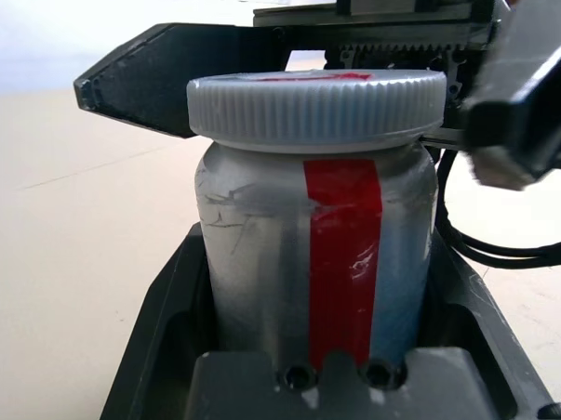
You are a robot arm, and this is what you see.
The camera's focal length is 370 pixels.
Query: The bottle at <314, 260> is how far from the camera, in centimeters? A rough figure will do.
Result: Around 7 cm.
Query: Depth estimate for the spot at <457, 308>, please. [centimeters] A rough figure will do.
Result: The depth is 8 cm.
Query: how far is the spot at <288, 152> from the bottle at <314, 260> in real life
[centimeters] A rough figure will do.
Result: That's roughly 2 cm.
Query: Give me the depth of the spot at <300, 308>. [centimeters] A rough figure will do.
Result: It's about 8 cm away.
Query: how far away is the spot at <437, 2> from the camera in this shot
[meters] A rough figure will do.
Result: I'd estimate 0.12 m.
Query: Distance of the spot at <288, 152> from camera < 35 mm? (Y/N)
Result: N
